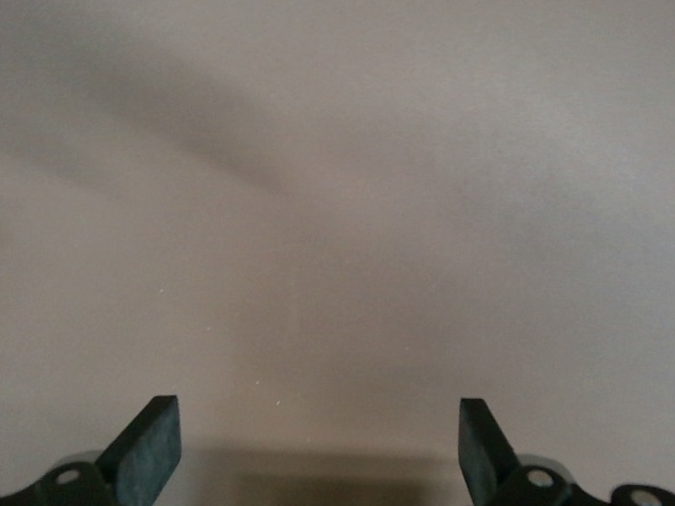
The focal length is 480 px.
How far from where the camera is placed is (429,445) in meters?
0.41

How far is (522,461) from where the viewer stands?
1.395 ft

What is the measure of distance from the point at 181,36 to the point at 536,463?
43.9cm

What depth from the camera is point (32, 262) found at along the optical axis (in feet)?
1.02

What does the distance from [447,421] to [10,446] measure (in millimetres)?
347

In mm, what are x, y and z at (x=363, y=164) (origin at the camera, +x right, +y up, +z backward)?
(17, 55, -296)

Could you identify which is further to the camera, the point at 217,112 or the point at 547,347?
the point at 547,347

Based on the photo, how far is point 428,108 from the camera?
0.928 ft

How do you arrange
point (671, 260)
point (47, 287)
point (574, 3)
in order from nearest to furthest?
1. point (574, 3)
2. point (47, 287)
3. point (671, 260)

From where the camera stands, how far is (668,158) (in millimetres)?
305

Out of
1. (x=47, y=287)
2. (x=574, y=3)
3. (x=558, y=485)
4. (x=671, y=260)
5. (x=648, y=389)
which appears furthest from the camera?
(x=648, y=389)

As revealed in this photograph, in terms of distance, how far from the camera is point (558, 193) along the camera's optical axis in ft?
1.02

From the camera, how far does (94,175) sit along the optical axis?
0.29 m

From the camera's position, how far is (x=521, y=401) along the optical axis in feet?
1.29

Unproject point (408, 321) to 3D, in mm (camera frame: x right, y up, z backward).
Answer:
(52, -50, -350)

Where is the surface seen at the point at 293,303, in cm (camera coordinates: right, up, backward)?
(-3.0, -3.5, -33.7)

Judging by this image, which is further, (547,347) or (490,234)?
(547,347)

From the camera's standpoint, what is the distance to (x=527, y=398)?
39.1cm

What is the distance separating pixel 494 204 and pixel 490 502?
24.4cm

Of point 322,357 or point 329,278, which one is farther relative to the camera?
point 322,357

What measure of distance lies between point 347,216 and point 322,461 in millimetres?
224

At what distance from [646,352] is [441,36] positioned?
0.30 metres

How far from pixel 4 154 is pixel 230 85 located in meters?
0.14
